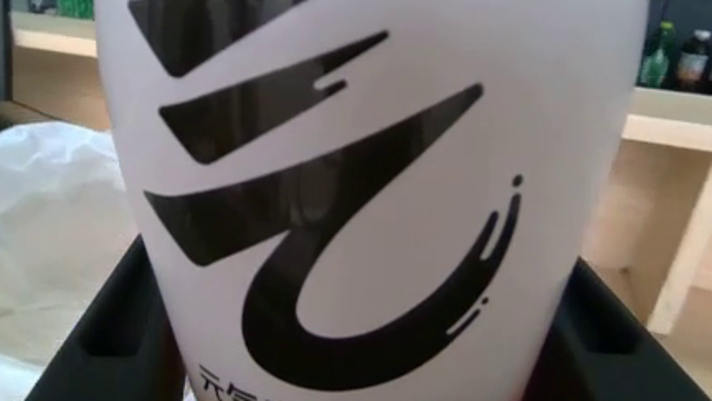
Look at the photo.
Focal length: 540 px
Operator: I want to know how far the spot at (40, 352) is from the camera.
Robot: 36.7cm
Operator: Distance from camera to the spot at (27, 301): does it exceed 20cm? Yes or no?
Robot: yes
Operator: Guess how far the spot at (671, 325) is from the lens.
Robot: 46.5cm
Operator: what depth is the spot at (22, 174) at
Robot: 39.8cm
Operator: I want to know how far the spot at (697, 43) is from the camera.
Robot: 166.5cm
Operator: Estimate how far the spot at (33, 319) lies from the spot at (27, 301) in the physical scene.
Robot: 2.5cm
